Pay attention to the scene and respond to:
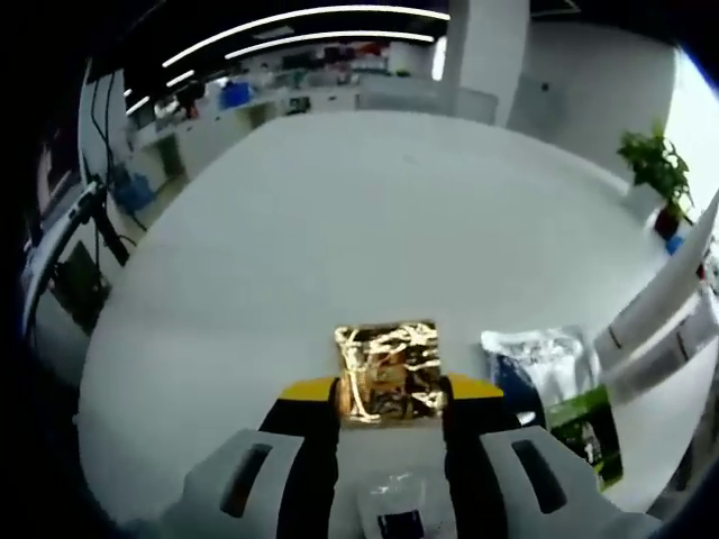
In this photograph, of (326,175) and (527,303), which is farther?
(326,175)

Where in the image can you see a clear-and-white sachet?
[539, 359]

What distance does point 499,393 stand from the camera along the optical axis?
0.265ft

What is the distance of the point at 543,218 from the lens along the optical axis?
287mm

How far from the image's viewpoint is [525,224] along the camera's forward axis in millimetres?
269

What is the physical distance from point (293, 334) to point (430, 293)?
0.109 m

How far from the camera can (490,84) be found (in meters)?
1.690

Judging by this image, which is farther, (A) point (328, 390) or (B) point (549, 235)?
(B) point (549, 235)

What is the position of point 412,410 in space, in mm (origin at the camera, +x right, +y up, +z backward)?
(16, -71, -112)

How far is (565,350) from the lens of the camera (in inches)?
5.80

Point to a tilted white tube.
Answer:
(663, 298)

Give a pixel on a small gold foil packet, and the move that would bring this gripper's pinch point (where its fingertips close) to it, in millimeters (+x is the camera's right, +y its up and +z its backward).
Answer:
(388, 372), offset (6, -3, -2)

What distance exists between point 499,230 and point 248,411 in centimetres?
29.5

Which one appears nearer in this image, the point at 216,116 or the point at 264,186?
the point at 264,186

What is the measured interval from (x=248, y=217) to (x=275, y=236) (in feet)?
0.215

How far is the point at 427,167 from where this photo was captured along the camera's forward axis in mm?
359

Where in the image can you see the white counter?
(337,225)

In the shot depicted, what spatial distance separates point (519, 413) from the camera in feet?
0.385

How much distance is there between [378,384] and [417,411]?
2.6 centimetres

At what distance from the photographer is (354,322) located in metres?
0.167

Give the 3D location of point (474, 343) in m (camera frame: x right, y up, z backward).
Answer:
(0.066, -0.048, -0.157)
